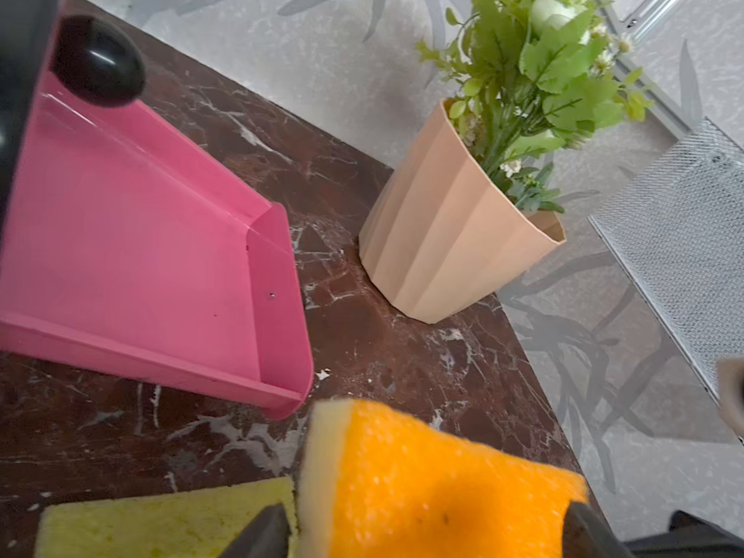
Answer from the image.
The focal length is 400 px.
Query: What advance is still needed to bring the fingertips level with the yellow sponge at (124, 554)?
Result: 0.05 meters.
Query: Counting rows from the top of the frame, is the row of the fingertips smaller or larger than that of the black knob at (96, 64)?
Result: Larger.
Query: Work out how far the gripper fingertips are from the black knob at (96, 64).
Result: 0.19 meters.
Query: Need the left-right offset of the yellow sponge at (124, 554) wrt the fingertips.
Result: Left by 0.14 meters.
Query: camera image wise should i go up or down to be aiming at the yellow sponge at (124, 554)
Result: Down.
